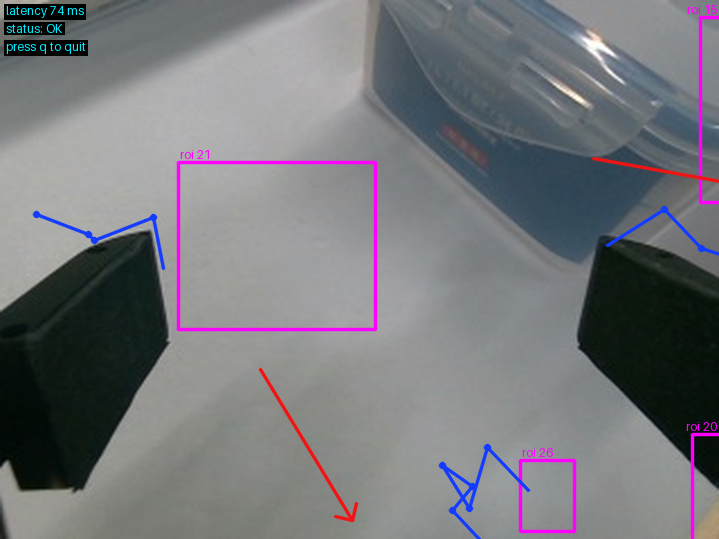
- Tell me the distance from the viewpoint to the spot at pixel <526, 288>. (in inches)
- ~6.0 in
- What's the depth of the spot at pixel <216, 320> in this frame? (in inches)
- ~5.4 in
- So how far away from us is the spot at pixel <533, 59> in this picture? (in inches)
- ~4.4 in
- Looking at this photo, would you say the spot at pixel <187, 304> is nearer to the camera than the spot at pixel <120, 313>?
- No
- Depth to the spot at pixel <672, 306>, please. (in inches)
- ~3.0 in
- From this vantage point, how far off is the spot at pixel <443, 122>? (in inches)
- ~6.3 in
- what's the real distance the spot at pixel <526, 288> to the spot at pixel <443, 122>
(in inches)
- ~2.3 in
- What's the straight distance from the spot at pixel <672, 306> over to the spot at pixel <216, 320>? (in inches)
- ~4.3 in
